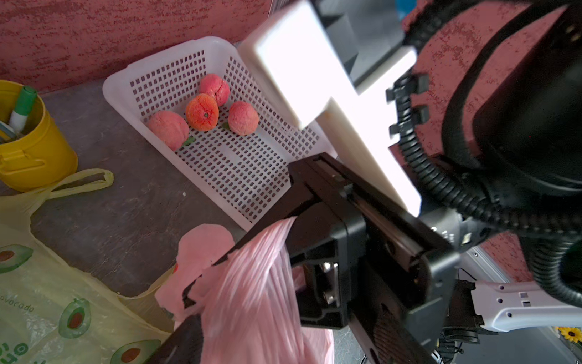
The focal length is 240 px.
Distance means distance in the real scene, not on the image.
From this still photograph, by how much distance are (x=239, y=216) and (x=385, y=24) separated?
31.0 cm

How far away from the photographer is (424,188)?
0.119 metres

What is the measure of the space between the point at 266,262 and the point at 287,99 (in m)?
0.062

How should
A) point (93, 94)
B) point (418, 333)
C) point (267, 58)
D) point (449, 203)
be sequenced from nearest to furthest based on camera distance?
point (267, 58)
point (418, 333)
point (449, 203)
point (93, 94)

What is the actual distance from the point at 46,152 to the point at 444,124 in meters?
0.452

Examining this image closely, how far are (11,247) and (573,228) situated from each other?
19.61 inches

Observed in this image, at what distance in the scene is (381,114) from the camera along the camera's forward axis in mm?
96

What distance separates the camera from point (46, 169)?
0.334 metres

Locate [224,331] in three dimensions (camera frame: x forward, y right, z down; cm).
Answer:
(9.5, -2.7, 5.6)

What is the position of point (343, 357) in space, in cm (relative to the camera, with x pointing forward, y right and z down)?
(41.3, 9.2, 28.7)

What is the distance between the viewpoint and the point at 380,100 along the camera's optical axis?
9.0 centimetres

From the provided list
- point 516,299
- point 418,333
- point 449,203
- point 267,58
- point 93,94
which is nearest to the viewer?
point 267,58

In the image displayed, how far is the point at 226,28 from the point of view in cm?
64.6

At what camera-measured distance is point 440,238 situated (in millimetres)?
87

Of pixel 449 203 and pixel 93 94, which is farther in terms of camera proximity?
pixel 93 94

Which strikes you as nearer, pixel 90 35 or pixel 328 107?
pixel 328 107

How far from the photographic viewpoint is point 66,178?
0.361 metres

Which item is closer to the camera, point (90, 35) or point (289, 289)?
point (289, 289)

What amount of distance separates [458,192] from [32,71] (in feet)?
2.042

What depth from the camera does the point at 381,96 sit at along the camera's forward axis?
0.089 meters

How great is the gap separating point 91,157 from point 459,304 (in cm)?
65.1

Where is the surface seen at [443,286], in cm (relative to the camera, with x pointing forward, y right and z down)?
(8.4, 5.4, 3.5)

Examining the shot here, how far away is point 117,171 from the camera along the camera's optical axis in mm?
415
